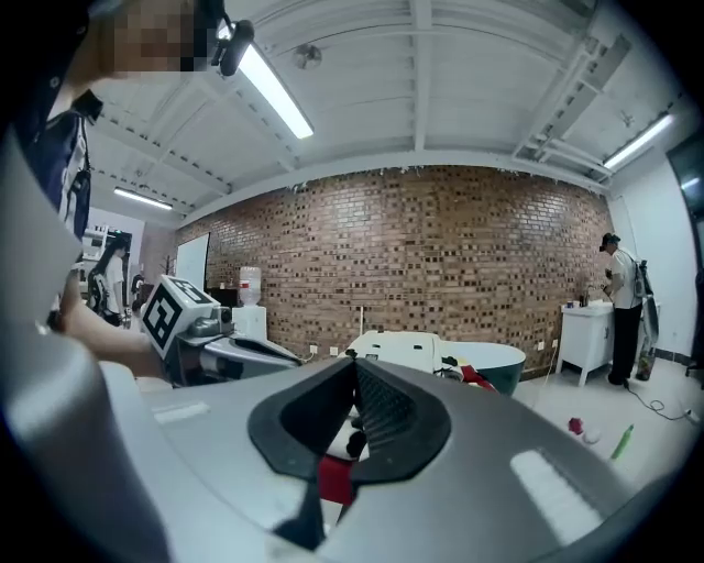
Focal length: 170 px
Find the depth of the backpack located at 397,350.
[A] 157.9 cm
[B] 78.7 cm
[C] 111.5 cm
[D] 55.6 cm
[D] 55.6 cm
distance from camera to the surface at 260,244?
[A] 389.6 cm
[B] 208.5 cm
[B] 208.5 cm
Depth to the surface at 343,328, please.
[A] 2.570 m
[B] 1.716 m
[B] 1.716 m
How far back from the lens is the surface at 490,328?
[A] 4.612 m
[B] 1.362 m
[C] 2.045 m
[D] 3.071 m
[B] 1.362 m
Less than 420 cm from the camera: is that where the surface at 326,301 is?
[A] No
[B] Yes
[B] Yes
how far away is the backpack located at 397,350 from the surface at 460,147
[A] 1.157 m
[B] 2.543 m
[B] 2.543 m
